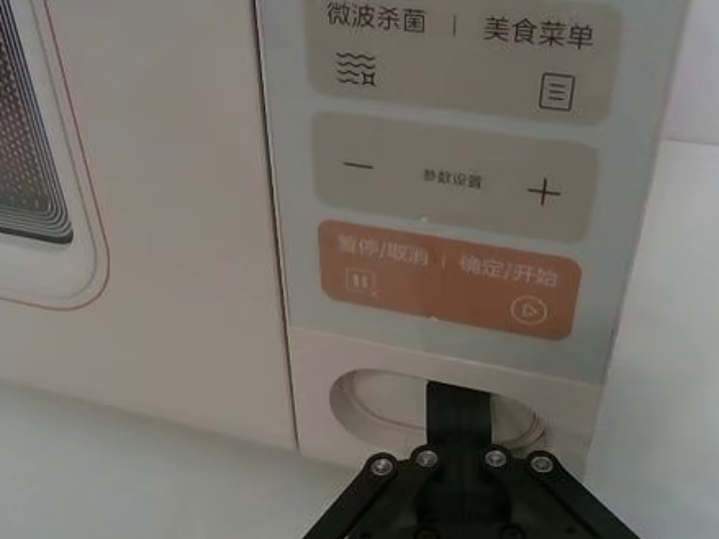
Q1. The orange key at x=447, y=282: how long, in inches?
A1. roughly 2.3 inches

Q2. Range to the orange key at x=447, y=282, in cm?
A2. roughly 14.5 centimetres

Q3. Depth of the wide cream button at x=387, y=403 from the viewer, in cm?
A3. roughly 18.0 centimetres

